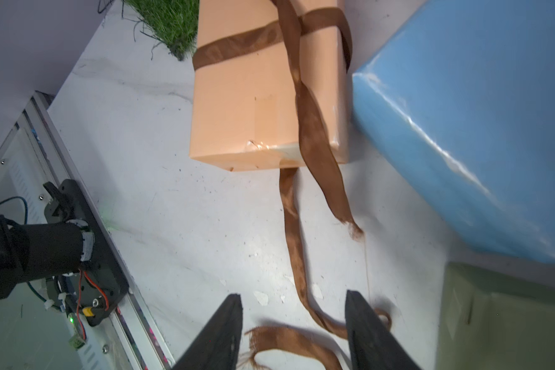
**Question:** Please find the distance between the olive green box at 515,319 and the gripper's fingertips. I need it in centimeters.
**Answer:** 10.8

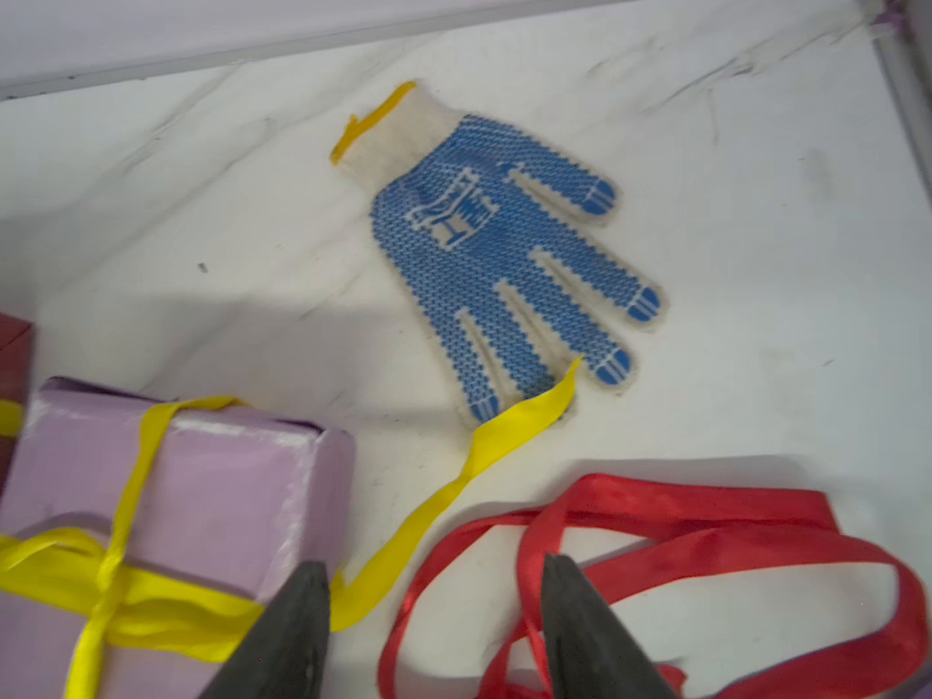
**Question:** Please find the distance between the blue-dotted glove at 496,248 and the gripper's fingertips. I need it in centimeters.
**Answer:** 20.2

